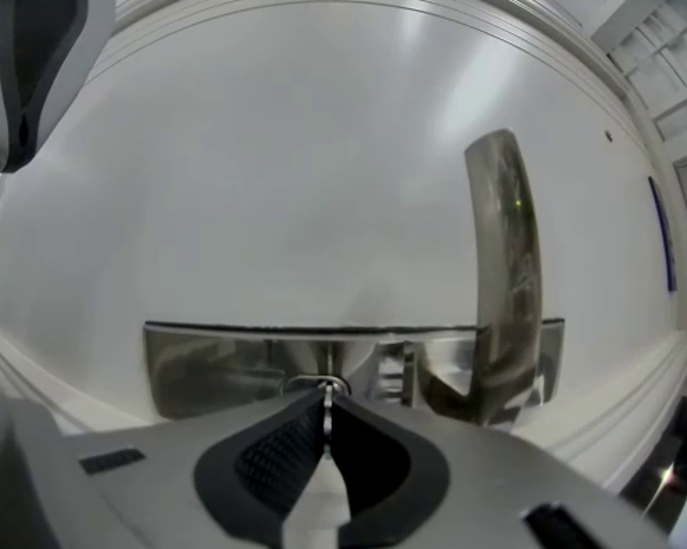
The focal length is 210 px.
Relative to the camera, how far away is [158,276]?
0.116 metres

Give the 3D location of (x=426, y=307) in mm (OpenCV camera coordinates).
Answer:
(50, 19, 121)

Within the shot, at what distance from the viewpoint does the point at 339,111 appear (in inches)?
5.01

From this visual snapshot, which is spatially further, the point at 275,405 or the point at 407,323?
the point at 407,323

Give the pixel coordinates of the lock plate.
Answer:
(215, 363)

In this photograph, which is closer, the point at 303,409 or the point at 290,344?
the point at 303,409

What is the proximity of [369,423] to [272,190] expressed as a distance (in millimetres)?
134

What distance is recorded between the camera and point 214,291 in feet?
0.386

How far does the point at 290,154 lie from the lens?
0.408ft

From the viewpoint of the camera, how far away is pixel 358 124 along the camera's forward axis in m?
0.127

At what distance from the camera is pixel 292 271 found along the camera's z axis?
12.0cm

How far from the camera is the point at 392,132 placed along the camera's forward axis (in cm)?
12.7

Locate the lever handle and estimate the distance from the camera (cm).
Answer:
(504, 269), 6.1 cm

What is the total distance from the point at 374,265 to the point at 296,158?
0.277 ft

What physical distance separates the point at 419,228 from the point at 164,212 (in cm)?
17.5

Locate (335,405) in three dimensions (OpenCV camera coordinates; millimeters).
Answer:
(-4, 64, 92)

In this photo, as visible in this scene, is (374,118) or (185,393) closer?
(185,393)

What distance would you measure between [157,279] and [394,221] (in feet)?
0.539

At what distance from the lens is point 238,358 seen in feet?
0.380
